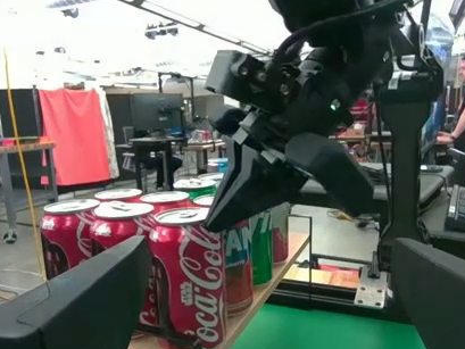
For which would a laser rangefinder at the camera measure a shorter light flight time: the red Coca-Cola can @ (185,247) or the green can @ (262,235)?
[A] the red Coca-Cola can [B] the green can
A
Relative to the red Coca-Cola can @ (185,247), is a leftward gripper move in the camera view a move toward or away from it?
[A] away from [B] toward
B
